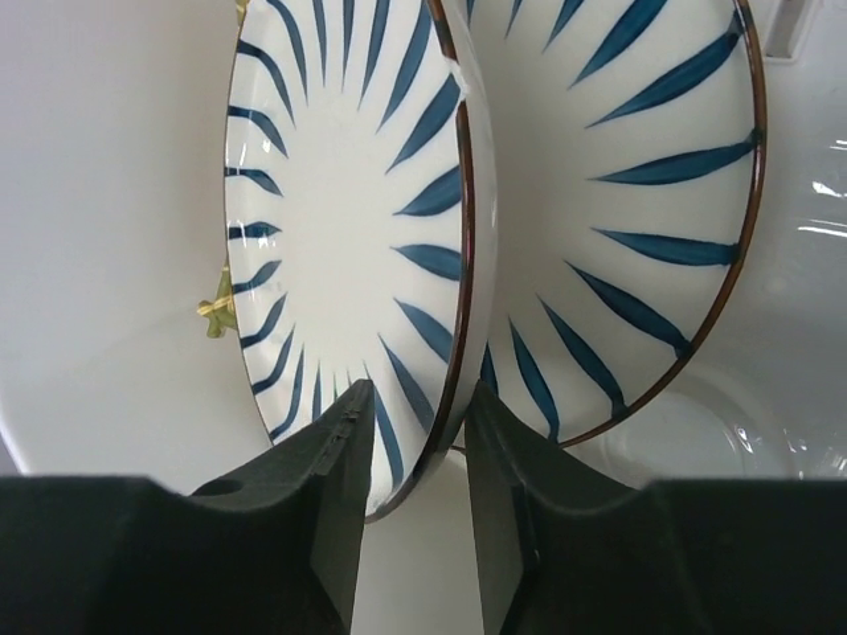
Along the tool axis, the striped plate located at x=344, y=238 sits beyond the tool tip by 58mm.
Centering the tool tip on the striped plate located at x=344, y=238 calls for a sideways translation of 27mm to the left.
